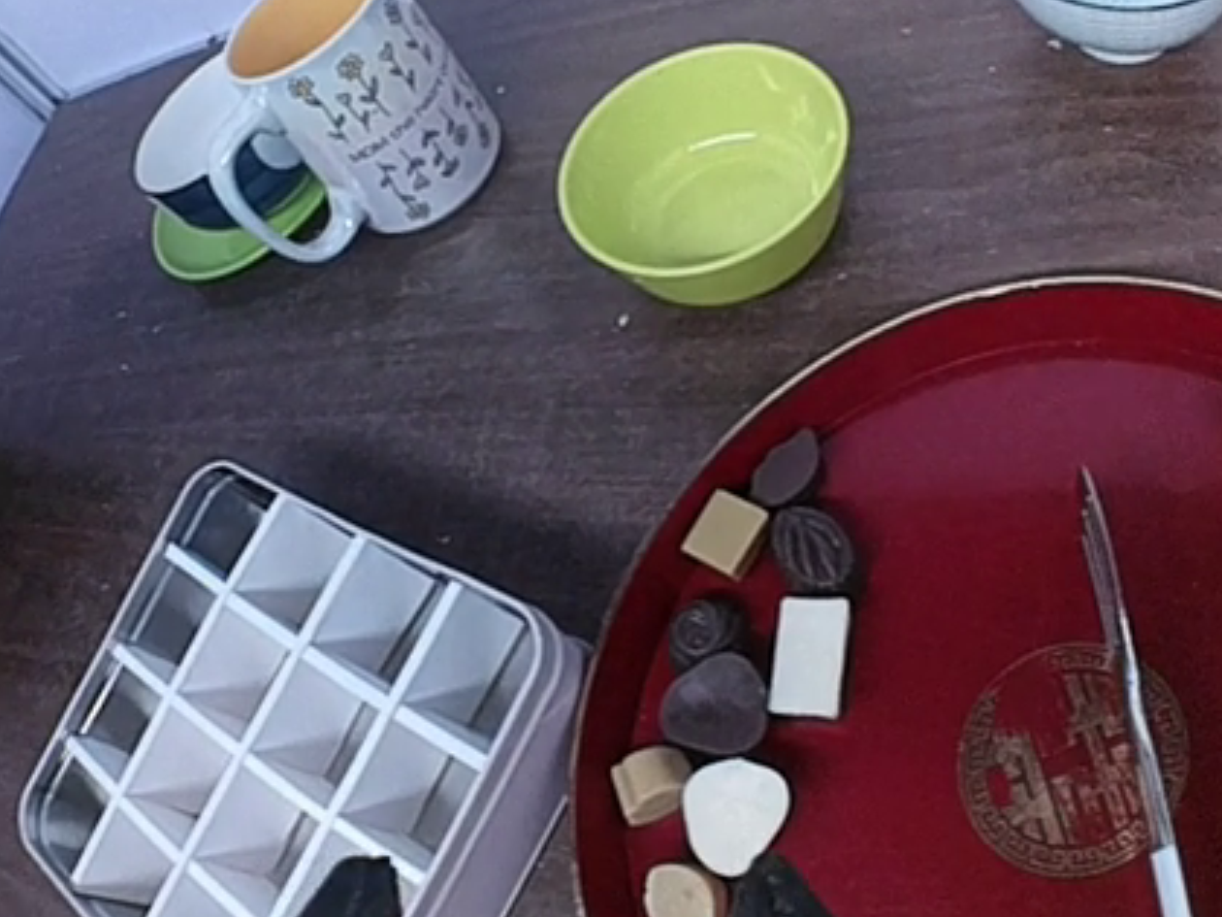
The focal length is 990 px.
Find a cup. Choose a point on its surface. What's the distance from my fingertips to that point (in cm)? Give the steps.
Where the fingertips would meet: at (560, 899), depth ≈ 9.2 cm
Cup: at (344, 71), depth ≈ 39.5 cm
Ahead = object depth - fingertip depth = 39.5 - 9.2 = 30.3 cm
Right of the fingertips ≈ -8.5 cm
Down from the fingertips ≈ -17.9 cm
Total distance = √(ahead² + right² + down²) = √(30.3² + (-8.5)² + (-17.9)²) = 36.2 cm
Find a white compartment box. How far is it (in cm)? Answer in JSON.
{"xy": [306, 697], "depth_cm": 31.9}
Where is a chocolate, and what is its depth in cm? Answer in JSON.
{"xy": [714, 711], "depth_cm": 28.5}
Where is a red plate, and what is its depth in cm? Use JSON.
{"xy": [958, 414], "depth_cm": 31.4}
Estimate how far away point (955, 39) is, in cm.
40.1
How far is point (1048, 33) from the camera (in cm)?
37.9
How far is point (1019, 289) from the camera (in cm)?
30.2
